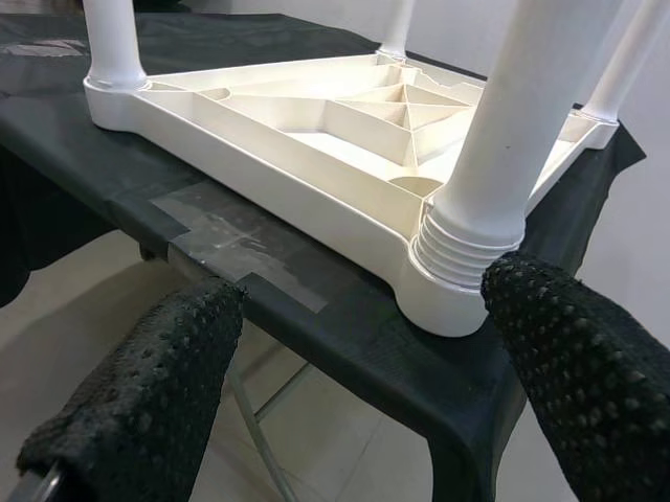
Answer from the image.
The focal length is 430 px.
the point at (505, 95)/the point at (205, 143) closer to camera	the point at (505, 95)
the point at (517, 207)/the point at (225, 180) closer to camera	the point at (517, 207)
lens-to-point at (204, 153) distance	30.7 cm
